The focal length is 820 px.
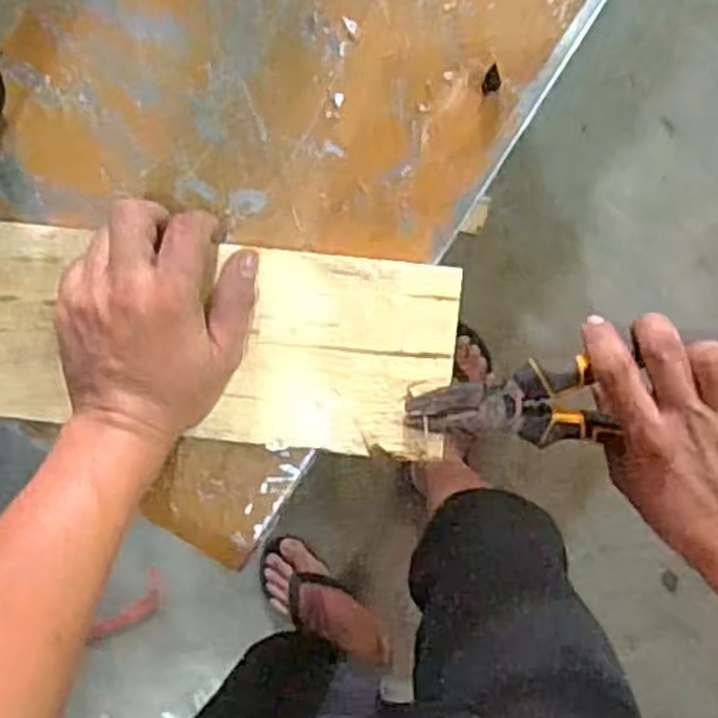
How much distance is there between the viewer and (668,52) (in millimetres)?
1239

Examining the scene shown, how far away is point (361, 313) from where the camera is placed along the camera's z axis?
0.494m

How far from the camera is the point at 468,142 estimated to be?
19.60 inches

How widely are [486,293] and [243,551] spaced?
845 millimetres

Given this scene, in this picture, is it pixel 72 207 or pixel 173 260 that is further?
pixel 72 207

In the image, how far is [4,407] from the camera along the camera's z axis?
20.38 inches

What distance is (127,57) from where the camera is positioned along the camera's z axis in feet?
1.649

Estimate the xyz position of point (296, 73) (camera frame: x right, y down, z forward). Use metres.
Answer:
(-0.037, -0.171, 0.497)

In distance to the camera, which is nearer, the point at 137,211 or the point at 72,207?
the point at 137,211

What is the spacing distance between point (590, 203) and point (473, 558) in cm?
70.1

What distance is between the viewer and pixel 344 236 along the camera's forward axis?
50.4 centimetres

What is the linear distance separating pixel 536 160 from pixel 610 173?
4.51 inches

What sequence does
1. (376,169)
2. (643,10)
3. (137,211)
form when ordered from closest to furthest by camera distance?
(137,211), (376,169), (643,10)

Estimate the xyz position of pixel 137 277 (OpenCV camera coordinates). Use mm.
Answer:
(-118, -43, 447)

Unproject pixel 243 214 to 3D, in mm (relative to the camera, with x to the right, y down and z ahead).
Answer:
(-70, -88, 506)

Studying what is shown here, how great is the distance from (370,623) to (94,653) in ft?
1.515

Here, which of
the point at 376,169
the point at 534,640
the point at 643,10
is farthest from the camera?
the point at 643,10

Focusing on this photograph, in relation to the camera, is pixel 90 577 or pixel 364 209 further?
pixel 364 209

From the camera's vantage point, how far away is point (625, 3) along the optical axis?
1.221 m

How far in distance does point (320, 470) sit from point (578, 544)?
1.645 feet

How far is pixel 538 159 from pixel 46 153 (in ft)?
2.951

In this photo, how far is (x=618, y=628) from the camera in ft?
4.712

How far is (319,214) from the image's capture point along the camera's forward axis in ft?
1.657
